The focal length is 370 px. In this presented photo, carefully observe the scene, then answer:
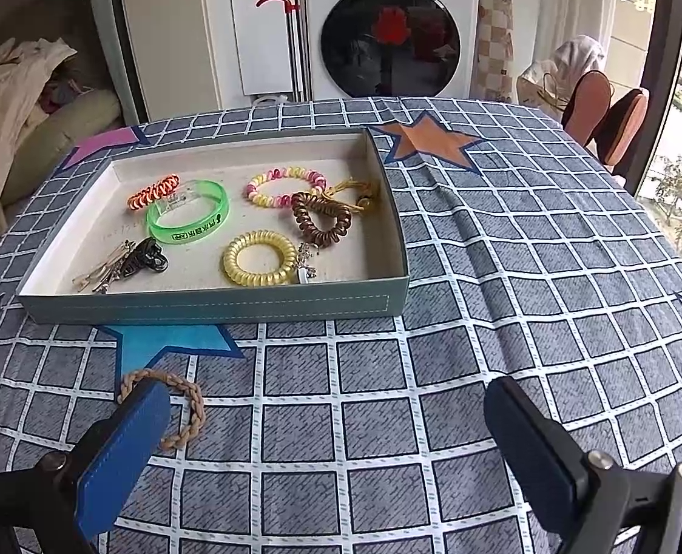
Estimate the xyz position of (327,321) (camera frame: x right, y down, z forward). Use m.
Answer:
(-0.009, 0.028, 0.235)

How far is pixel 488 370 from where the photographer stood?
0.652 ft

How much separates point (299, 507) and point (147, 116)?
1.248 m

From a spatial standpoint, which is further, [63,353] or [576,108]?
[576,108]

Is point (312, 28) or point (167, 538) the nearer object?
point (167, 538)

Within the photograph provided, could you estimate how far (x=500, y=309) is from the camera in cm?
23.4

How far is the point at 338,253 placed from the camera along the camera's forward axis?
0.274 m

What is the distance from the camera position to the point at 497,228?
0.964 feet

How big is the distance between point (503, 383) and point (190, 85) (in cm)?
117.6

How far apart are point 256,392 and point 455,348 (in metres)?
0.119

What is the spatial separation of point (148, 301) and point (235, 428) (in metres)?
0.095

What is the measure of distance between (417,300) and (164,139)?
411 mm

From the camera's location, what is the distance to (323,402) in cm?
19.7

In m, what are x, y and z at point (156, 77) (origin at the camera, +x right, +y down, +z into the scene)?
(-0.565, -0.619, 0.931)

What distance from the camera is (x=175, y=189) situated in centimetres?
31.1

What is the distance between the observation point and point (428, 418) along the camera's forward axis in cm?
18.8

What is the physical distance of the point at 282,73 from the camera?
1.238m

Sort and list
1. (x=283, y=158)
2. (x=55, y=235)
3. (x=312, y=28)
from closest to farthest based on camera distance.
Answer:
1. (x=55, y=235)
2. (x=283, y=158)
3. (x=312, y=28)

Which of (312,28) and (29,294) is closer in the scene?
(29,294)

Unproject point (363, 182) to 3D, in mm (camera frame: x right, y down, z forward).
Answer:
(21, -85, 330)

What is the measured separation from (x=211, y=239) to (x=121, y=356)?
11.8 cm

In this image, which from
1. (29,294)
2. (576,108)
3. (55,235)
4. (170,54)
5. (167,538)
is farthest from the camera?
(170,54)

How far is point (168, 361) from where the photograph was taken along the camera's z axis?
0.213 m
